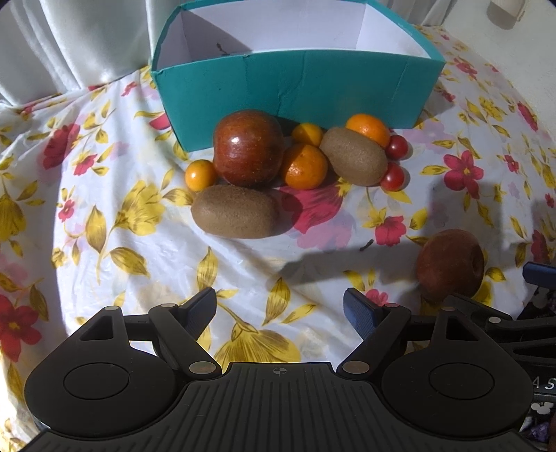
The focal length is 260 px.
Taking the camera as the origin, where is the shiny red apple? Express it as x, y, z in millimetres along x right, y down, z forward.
(-23, -61, 194)
